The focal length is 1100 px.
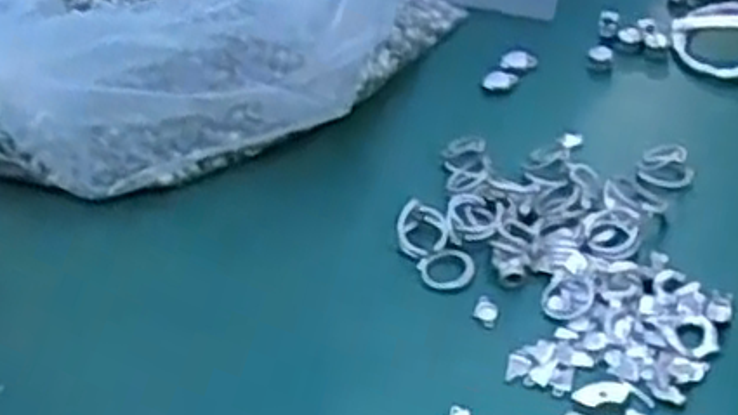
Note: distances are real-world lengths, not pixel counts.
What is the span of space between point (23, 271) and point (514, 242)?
0.200 metres

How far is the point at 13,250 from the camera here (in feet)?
1.535

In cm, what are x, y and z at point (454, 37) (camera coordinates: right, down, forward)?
(4.4, -8.8, 56.6)

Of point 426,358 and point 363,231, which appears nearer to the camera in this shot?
point 426,358

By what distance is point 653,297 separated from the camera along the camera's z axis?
16.11 inches

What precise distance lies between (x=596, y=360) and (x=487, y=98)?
0.552 feet

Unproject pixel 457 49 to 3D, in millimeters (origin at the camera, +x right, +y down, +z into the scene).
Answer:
(45, -81, 558)

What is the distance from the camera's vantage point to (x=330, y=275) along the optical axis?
441 millimetres

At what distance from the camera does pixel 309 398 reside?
39.5 centimetres

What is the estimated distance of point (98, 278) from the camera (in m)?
0.447

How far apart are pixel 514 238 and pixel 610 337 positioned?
0.059 metres

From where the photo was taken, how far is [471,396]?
0.385 meters

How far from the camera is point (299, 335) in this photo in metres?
0.417

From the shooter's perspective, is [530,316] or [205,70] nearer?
[530,316]

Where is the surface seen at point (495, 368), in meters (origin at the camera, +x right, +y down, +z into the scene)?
(0.045, 0.058, 0.394)

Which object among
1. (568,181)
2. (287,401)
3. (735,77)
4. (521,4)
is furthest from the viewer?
(521,4)

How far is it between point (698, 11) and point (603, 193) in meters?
0.158

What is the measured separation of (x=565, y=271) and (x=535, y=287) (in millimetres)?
13

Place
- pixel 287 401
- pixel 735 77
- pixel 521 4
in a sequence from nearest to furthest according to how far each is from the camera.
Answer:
1. pixel 287 401
2. pixel 735 77
3. pixel 521 4

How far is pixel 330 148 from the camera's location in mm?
501

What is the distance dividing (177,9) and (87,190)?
3.65 inches

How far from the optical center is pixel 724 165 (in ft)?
1.526

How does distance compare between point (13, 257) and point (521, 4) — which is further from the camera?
point (521, 4)
